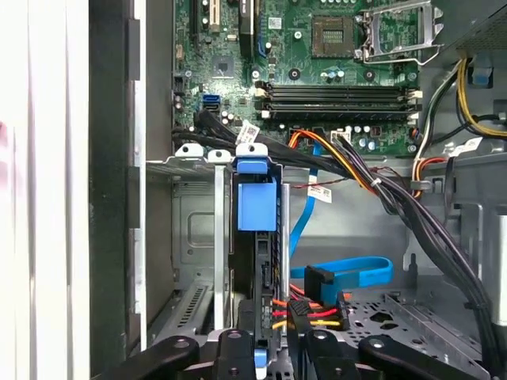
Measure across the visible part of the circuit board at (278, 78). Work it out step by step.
True span ≈ 23.7 cm
Edge pixels: (181, 78), (417, 78)
Apparent span = 417 - 181 = 236 px
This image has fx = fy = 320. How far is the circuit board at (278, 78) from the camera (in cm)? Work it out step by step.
Depth = focal length × true span / apparent span = 320 × 23.7 / 236 = 32.1 cm
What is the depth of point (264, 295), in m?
0.177
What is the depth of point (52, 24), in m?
0.332
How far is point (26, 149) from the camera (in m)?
0.332
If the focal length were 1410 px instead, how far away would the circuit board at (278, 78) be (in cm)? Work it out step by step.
Depth = focal length × true span / apparent span = 1410 × 23.7 / 236 = 141.6 cm
